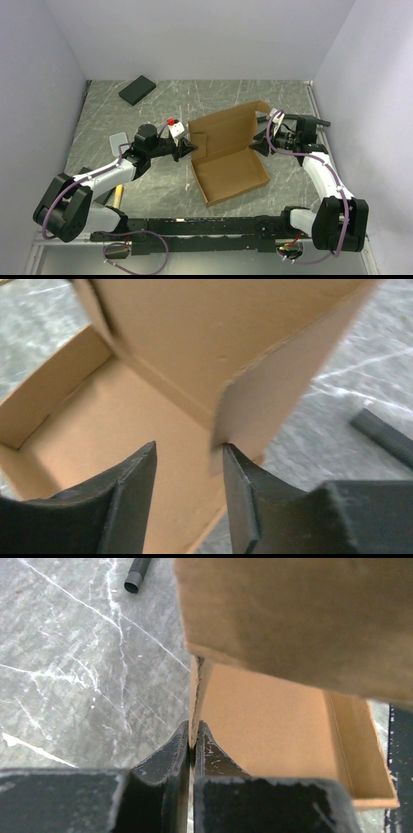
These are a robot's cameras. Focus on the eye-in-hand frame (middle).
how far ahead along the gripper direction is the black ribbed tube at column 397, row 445 6.8 centimetres.
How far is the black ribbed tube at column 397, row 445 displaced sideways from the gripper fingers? Right 21.5 centimetres.
